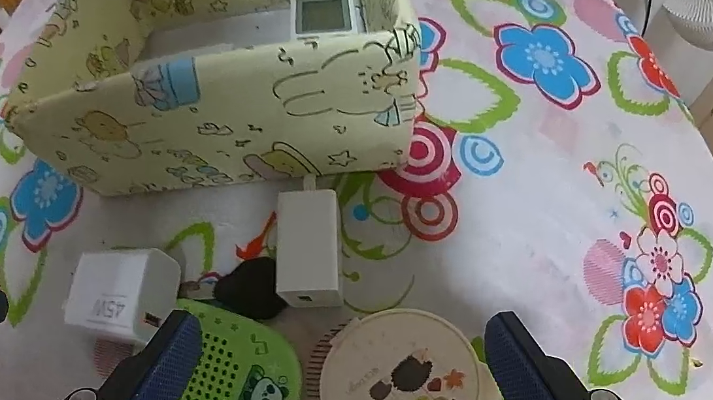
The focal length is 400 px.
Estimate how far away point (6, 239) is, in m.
0.227
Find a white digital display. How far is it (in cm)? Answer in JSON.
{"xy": [325, 12], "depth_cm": 24.3}
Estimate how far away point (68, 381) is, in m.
0.183
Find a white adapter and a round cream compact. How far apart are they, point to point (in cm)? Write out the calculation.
White adapter: pixel (309, 248), depth ≈ 16.9 cm
Round cream compact: pixel (401, 387), depth ≈ 16.7 cm
Offset across the image ≈ 7.6 cm
Depth offset = 16.9 − 16.7 = 0.2 cm
Distance = √(offset across the image² + depth offset²) = √(7.6² + 0.2²) = 7.6 cm
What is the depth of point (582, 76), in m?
0.242
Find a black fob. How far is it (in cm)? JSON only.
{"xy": [251, 286], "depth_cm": 19.8}
